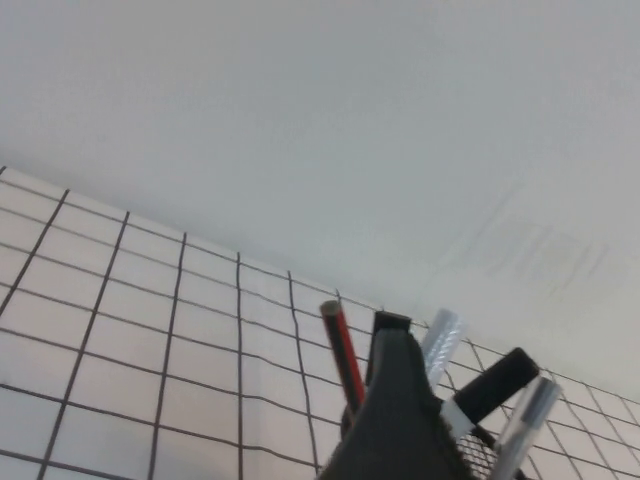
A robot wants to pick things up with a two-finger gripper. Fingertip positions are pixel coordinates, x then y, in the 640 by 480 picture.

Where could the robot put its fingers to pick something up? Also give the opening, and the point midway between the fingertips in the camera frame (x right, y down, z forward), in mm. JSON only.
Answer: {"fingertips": [[313, 359], [317, 412]], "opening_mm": 27, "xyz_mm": [0, 45, 202]}

